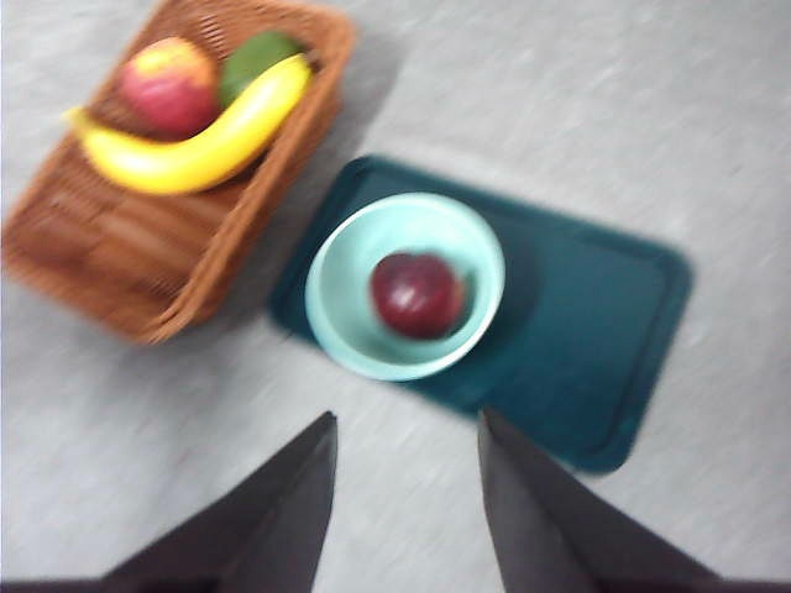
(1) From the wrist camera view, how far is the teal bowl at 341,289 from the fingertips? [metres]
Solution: 0.255 metres
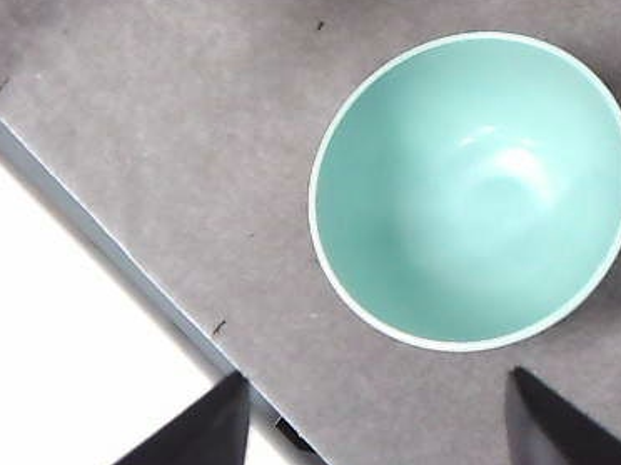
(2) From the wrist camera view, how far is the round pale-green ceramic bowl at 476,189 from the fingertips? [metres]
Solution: 0.209 metres
